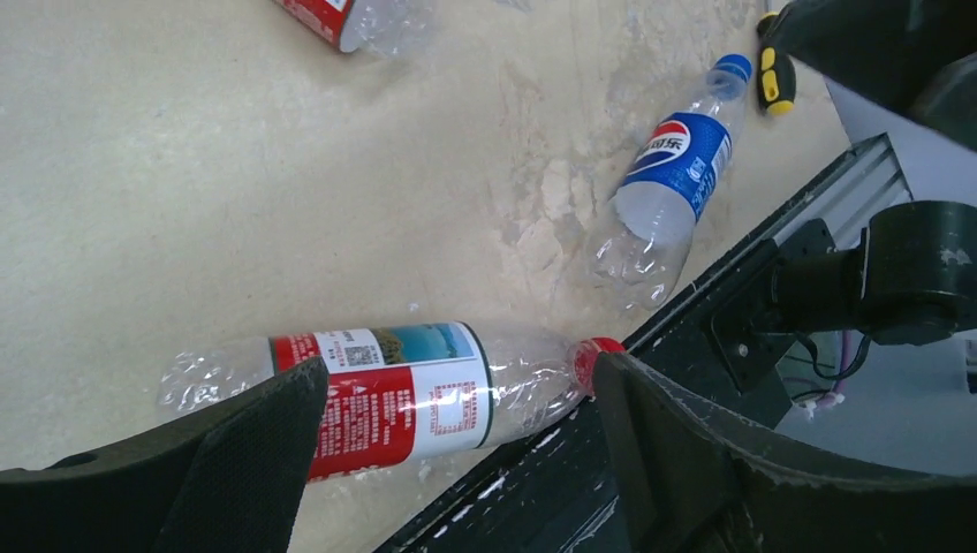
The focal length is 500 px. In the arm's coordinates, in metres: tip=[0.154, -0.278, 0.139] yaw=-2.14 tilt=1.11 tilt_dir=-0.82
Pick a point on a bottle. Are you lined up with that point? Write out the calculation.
Bottle: at (446, 386)
Where the gripper would land, going straight down: (403, 368)
Offset right in the picture ≈ 0.020 m
Offset up in the picture ≈ -0.007 m
Picture right, in the arm's axes = (cos(yaw), sin(yaw)) = (cos(-2.14), sin(-2.14)) = (-0.539, -0.842)
Picture up, in the arm's axes = (-sin(yaw), cos(yaw)) = (0.842, -0.539)
Move = offset right × picture right + offset up × picture up = 0.020 × (-0.539, -0.842) + (-0.007) × (0.842, -0.539) = (-0.017, -0.013) m
Goal = tip + move = (0.154, -0.278) + (-0.017, -0.013) = (0.137, -0.291) m
Distance to move = √((-0.017)² + (-0.013)²) = 0.021 m
Lined up (within 0.02 m)? 0.021 ≥ 0.02, so no
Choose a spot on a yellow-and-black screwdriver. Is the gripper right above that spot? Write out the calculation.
Yellow-and-black screwdriver: at (774, 75)
Where the gripper would land, going straight down: (403, 368)
Offset right in the picture ≈ 0.344 m
Offset up in the picture ≈ 0.270 m
Picture right, in the arm's axes = (cos(yaw), sin(yaw)) = (cos(-2.14), sin(-2.14)) = (-0.539, -0.842)
Picture up, in the arm's axes = (-sin(yaw), cos(yaw)) = (0.842, -0.539)
Move = offset right × picture right + offset up × picture up = 0.344 × (-0.539, -0.842) + 0.270 × (0.842, -0.539) = (0.042, -0.435) m
Goal = tip + move = (0.154, -0.278) + (0.042, -0.435) = (0.196, -0.713) m
Distance to move = √(0.042² + (-0.435)²) = 0.437 m
Lined up (within 0.02 m)? 0.437 ≥ 0.02, so no
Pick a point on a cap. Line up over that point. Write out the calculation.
Cap: at (734, 63)
Where the gripper would land, going straight down: (403, 368)
Offset right in the picture ≈ 0.256 m
Offset up in the picture ≈ 0.238 m
Picture right, in the arm's axes = (cos(yaw), sin(yaw)) = (cos(-2.14), sin(-2.14)) = (-0.539, -0.842)
Picture up, in the arm's axes = (-sin(yaw), cos(yaw)) = (0.842, -0.539)
Move = offset right × picture right + offset up × picture up = 0.256 × (-0.539, -0.842) + 0.238 × (0.842, -0.539) = (0.062, -0.344) m
Goal = tip + move = (0.154, -0.278) + (0.062, -0.344) = (0.216, -0.622) m
Distance to move = √(0.062² + (-0.344)²) = 0.350 m
Lined up to begin with (within 0.02 m)? 0.350 ≥ 0.02, so no
